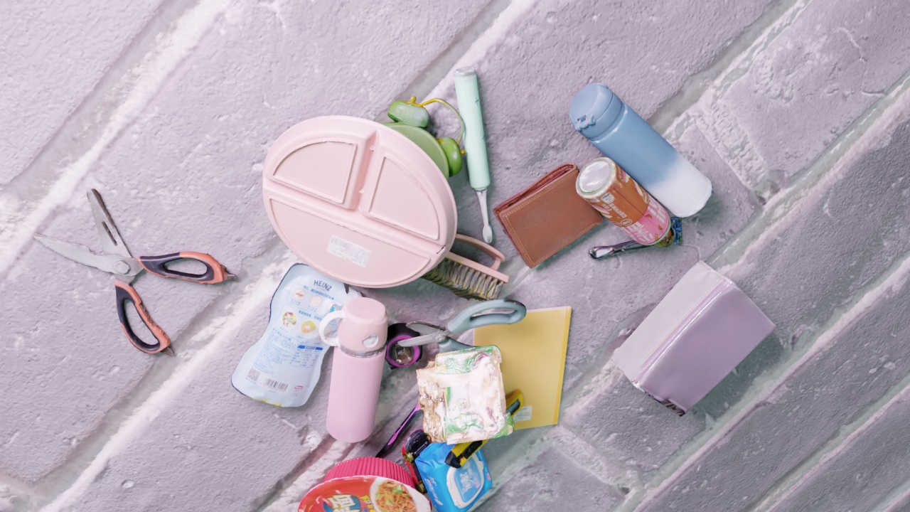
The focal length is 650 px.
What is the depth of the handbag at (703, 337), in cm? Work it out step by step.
Opposite edges: (637, 388), (739, 287)
Physical size across the view: about 20.9 cm
Apparent size = sqrt((739 - 637)^2 + (388 - 287)^2) = 144 px
Depth = focal length * physical size / apparent size = 650 * 20.9 / 144 = 94.3 cm
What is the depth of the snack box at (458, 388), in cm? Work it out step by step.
Opposite edges: (456, 350), (468, 442)
Physical size across the view: about 12.4 cm
Apparent size = sqrt((468 - 456)^2 + (442 - 350)^2) = 93 px
Depth = focal length * physical size / apparent size = 650 * 12.4 / 93 = 86.7 cm
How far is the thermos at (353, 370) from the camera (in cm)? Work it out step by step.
Opposite edges: (352, 297), (363, 440)
Physical size across the view: about 18.3 cm
Apparent size = sqrt((363 - 352)^2 + (440 - 297)^2) = 143 px
Depth = focal length * physical size / apparent size = 650 * 18.3 / 143 = 83.2 cm
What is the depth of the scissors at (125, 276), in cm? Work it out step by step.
Opposite edges: (38, 235), (169, 352)
Physical size across the view: about 20.7 cm
Apparent size = sqrt((169 - 38)^2 + (352 - 235)^2) = 176 px
Depth = focal length * physical size / apparent size = 650 * 20.7 / 176 = 76.4 cm
